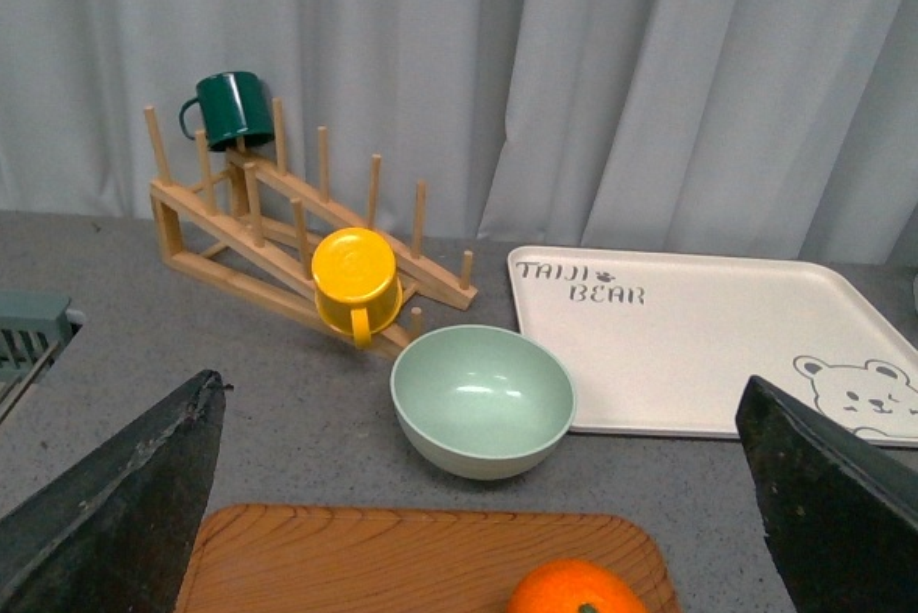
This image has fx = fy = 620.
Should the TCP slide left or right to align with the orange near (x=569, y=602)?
For the orange near (x=569, y=602), it's right.

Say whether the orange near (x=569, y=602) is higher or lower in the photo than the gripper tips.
The orange near (x=569, y=602) is lower in the photo.

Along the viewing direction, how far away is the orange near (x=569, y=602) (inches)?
Maybe 11.9 inches.

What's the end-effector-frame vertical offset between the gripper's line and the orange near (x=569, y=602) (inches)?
Shift 8.7 inches down to line up.

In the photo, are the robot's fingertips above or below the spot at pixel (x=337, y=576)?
The robot's fingertips appear above the spot at pixel (x=337, y=576) in the photo.

